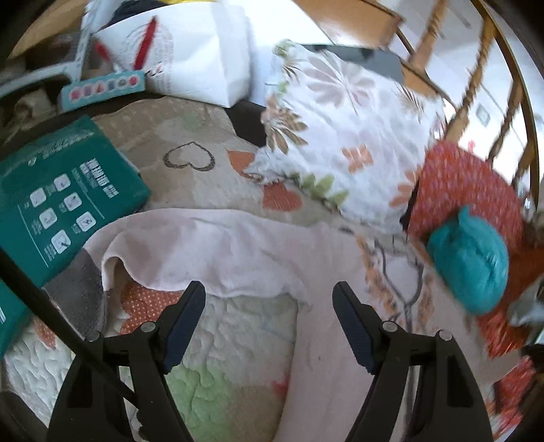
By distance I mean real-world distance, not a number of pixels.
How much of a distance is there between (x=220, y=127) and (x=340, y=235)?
1.443ft

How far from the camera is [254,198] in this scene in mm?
375

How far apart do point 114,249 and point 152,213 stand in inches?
4.37

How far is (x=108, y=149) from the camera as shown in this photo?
216mm

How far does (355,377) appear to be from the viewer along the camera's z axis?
200mm

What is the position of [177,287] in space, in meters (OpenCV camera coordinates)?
(-0.103, 0.066, 0.210)

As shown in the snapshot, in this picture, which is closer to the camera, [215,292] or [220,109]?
[215,292]

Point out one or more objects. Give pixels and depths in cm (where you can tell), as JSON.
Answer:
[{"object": "patterned quilt", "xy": [224, 360], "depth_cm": 17.6}, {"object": "floral pillow", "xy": [343, 136], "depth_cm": 40.9}, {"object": "white paper bag", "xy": [197, 54], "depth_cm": 35.3}, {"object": "pale pink cloth", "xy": [218, 252], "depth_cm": 26.7}, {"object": "green box", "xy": [58, 211]}, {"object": "teal toy box", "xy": [102, 88]}]

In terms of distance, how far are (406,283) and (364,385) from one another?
0.25 m

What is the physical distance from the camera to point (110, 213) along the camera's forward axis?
190 millimetres

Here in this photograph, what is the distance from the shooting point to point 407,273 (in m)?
0.39

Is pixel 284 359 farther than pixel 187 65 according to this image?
No

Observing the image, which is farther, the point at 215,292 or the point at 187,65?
the point at 187,65

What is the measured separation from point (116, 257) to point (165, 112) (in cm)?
41.1

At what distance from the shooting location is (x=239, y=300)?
0.24m

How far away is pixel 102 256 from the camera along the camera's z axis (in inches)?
6.43

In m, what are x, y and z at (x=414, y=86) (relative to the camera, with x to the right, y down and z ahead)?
(0.434, -0.422, 0.400)

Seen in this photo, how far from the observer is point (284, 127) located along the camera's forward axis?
16.62 inches
